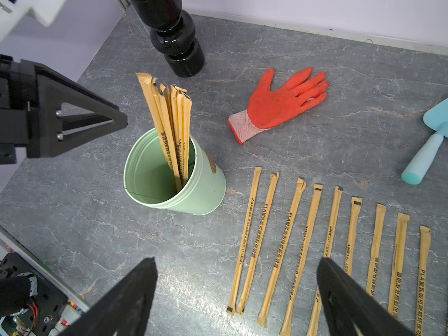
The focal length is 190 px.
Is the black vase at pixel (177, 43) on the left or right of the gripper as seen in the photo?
left
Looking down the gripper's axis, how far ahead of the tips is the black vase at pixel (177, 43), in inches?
15.7
